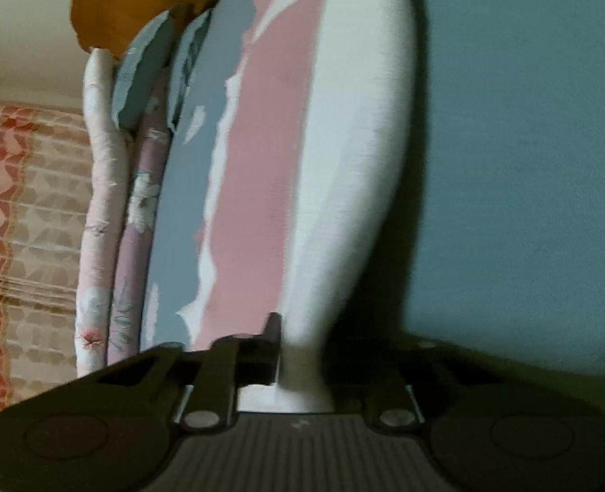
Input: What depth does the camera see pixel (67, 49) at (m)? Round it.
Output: about 1.36 m
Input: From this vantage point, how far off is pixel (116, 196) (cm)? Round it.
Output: about 83 cm
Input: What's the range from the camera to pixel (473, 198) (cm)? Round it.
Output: about 10 cm
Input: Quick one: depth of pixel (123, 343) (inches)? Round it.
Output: about 33 in
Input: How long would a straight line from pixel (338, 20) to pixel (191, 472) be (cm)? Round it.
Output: about 21 cm
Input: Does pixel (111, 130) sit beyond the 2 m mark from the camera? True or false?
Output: false
